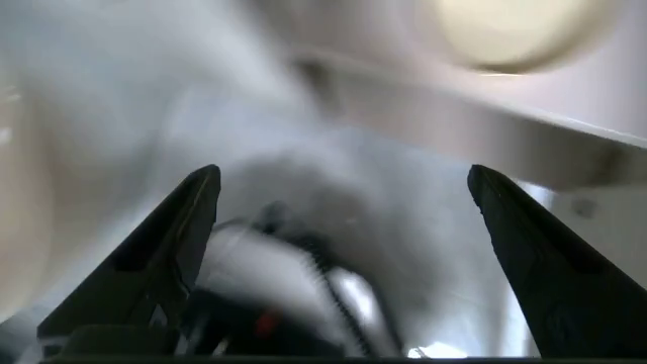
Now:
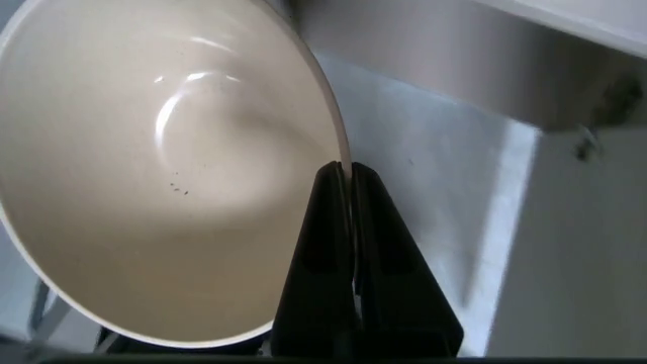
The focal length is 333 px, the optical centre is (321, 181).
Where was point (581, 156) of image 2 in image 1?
[580, 212]
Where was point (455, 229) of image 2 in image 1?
[479, 284]
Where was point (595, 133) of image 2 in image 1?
[594, 193]
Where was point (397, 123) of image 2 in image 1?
[417, 184]
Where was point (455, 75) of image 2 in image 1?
[464, 142]
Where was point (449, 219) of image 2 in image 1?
[472, 275]
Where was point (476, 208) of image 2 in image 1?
[498, 264]
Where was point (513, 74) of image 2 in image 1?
[516, 140]
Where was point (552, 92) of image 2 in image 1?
[555, 155]
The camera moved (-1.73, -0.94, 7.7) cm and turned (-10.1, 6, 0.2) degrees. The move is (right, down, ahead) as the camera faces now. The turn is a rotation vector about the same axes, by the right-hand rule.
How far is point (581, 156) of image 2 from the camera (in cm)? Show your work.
Match in image 1: (580, 212)
Lens distortion: small
Without the rotation = (580, 212) rotated by (10.1, -6, -0.2) degrees = (528, 152)
Parallax in x = 528 - 581 = -53 px
Pixels from centre = 528 - 321 = 207 px
Depth = (focal length * move right - pixels from centre * move ahead) / parallax = (333 * (-1.73) - 207 * 7.7) / (-53) = (-576.09 - 1593.9) / (-53) = -2169.99 / (-53) = 40.9 cm
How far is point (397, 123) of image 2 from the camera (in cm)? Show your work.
Match in image 1: (417, 184)
Lens distortion: small
Without the rotation = (417, 184) rotated by (10.1, -6, -0.2) degrees = (381, 125)
Parallax in x = 381 - 397 = -16 px
Pixels from centre = 381 - 321 = 60 px
Depth = (focal length * move right - pixels from centre * move ahead) / parallax = (333 * (-1.73) - 60 * 7.7) / (-16) = (-576.09 - 462) / (-16) = -1038.09 / (-16) = 64.9 cm
